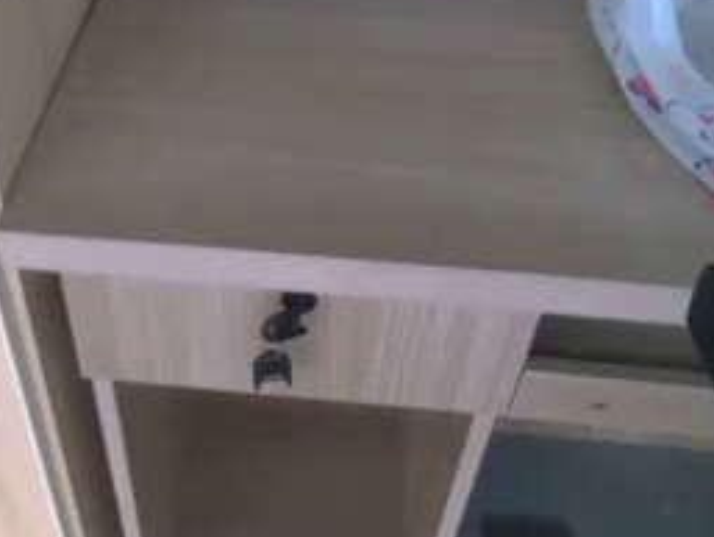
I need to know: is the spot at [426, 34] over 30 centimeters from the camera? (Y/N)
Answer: Y
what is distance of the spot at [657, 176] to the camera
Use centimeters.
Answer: The camera is 60.0 centimeters from the spot at [657, 176].
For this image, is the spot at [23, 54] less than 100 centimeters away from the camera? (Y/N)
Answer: Y
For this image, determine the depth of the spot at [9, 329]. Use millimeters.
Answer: 564 millimeters or so.
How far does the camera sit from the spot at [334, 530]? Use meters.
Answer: 1.036 meters from the camera.
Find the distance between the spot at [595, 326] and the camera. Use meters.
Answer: 0.600 meters from the camera.
